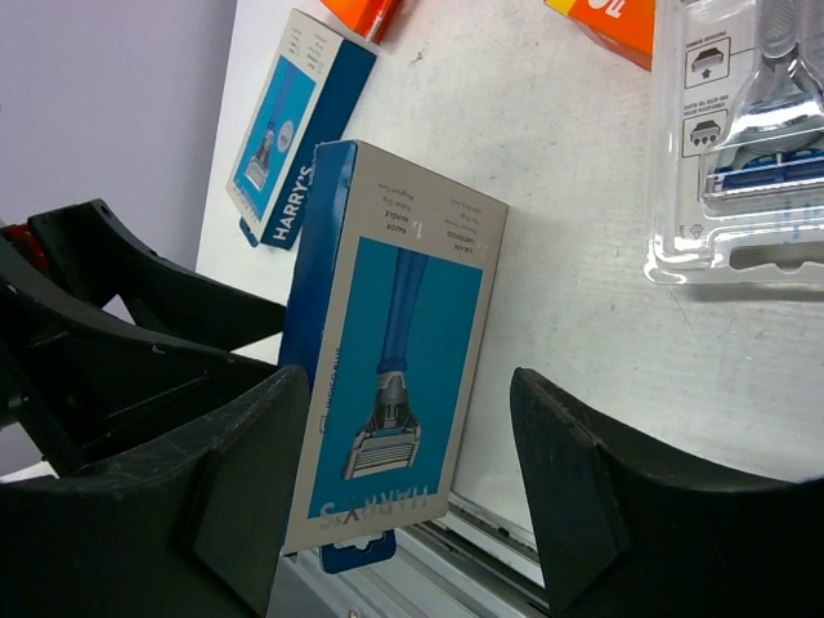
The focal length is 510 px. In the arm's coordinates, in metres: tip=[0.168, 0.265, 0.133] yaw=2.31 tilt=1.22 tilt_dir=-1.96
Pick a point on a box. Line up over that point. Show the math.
Box: pixel (399, 250)
Going straight down, the gripper lands at: (621, 375)
Error right in the image ≈ -0.073 m
Error up in the image ≈ 0.061 m
Image right, in the arm's axes = (cos(yaw), sin(yaw)) = (cos(2.31), sin(2.31)) = (-0.674, 0.739)
Image up, in the arm's axes = (-sin(yaw), cos(yaw)) = (-0.739, -0.674)
Move = error right × image right + error up × image up = -0.073 × (-0.674, 0.739) + 0.061 × (-0.739, -0.674) = (0.004, -0.095) m
New position = tip + move = (0.168, 0.265) + (0.004, -0.095) = (0.172, 0.170) m
Length of the move = √(0.004² + (-0.095)²) = 0.095 m
Lined up before the move (within 0.02 m)? 0.095 ≥ 0.02, so no
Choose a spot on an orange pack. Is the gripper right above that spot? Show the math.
Orange pack: pixel (619, 25)
Going straight down, the gripper lands at: (621, 375)
Error right in the image ≈ 0.021 m
Error up in the image ≈ 0.157 m
Image right, in the arm's axes = (cos(yaw), sin(yaw)) = (cos(2.31), sin(2.31)) = (-0.674, 0.739)
Image up, in the arm's axes = (-sin(yaw), cos(yaw)) = (-0.739, -0.674)
Move = error right × image right + error up × image up = 0.021 × (-0.674, 0.739) + 0.157 × (-0.739, -0.674) = (-0.130, -0.090) m
New position = tip + move = (0.168, 0.265) + (-0.130, -0.090) = (0.038, 0.175) m
Length of the move = √((-0.130)² + (-0.090)²) = 0.158 m
Lined up (within 0.02 m)? 0.158 ≥ 0.02, so no
